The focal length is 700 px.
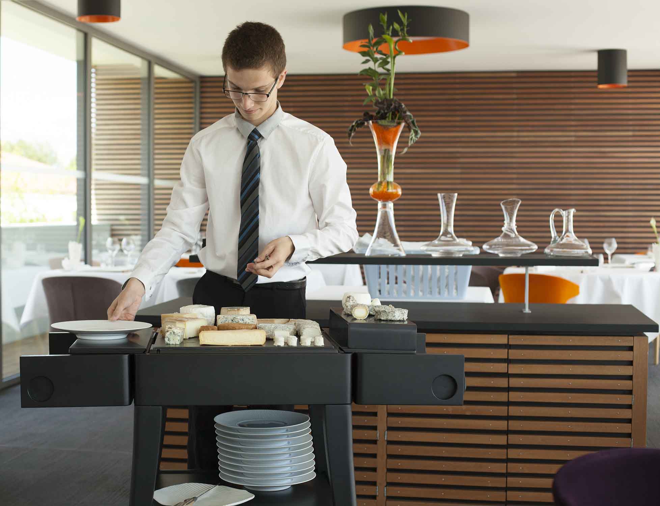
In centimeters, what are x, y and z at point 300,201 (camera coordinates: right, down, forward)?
(-8, -15, 202)

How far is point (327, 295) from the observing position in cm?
477

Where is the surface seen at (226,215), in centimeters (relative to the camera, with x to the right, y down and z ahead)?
(-30, -11, 204)

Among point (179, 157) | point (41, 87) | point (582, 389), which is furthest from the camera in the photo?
point (179, 157)

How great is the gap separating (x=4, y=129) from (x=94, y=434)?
8.22 feet

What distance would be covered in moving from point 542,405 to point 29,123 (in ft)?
14.8

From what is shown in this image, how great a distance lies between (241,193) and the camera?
1.98m

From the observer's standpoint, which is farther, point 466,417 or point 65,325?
point 466,417

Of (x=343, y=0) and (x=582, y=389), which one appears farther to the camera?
(x=343, y=0)

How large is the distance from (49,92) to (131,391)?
16.4ft

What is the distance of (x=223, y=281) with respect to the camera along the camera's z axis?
2086 mm

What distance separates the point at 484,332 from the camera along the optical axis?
264 cm

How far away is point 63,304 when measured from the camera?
4926 mm

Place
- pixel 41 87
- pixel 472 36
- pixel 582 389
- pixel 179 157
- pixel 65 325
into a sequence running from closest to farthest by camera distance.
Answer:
pixel 65 325
pixel 582 389
pixel 41 87
pixel 472 36
pixel 179 157

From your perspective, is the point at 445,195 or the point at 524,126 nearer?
the point at 445,195

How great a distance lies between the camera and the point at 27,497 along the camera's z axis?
10.2 feet

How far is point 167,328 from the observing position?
1.50 m

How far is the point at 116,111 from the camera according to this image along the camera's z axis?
6.95 m

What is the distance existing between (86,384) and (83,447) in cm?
268

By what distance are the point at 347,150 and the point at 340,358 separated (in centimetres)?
775

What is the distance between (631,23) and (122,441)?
5.54 meters

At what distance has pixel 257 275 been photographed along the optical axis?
1999 mm

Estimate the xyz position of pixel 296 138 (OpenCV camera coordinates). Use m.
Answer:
(-0.10, -0.33, 2.02)
